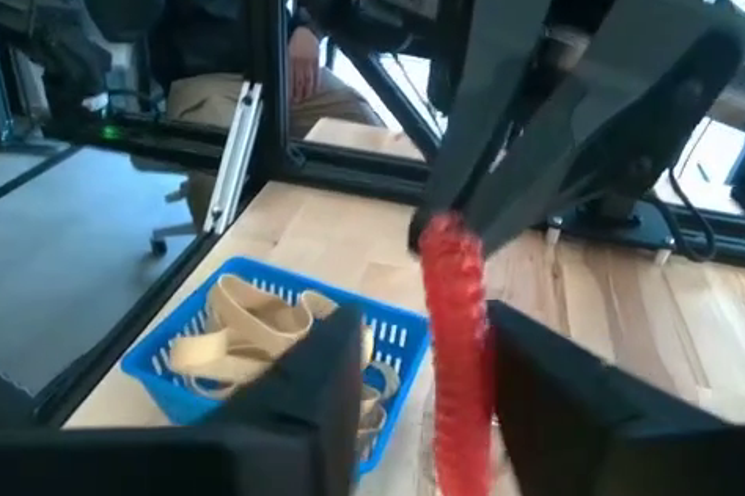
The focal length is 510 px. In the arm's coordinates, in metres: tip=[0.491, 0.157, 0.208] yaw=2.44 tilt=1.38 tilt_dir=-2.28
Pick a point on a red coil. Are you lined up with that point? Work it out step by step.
Red coil: at (459, 364)
Going straight down, the gripper lands at: (432, 317)
Error right in the picture ≈ 0.003 m
Error up in the picture ≈ -0.018 m
Picture right, in the arm's axes = (cos(yaw), sin(yaw)) = (cos(2.44), sin(2.44)) = (-0.764, 0.645)
Picture up, in the arm's axes = (-sin(yaw), cos(yaw)) = (-0.645, -0.764)
Move = error right × picture right + error up × picture up = 0.003 × (-0.764, 0.645) + (-0.018) × (-0.645, -0.764) = (0.009, 0.016) m
Target = tip + move = (0.491, 0.157) + (0.009, 0.016) = (0.500, 0.173) m
Distance to move = √(0.009² + 0.016²) = 0.018 m
Lined up (within 0.02 m)? 0.018 < 0.02, so yes
